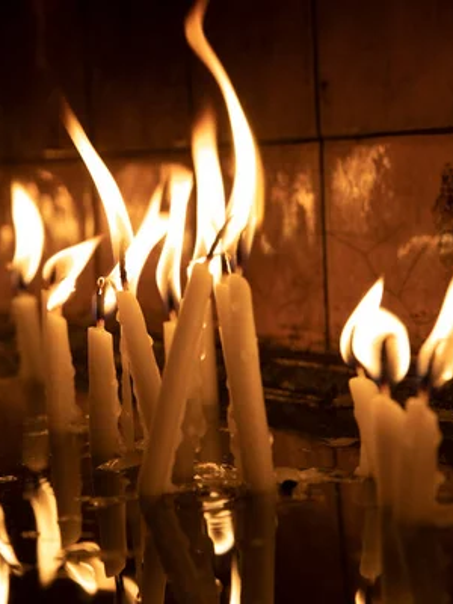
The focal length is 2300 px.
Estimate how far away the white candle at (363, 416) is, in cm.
86.9
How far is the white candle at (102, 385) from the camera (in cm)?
94.4
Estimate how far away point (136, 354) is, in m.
0.910
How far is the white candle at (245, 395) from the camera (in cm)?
85.9
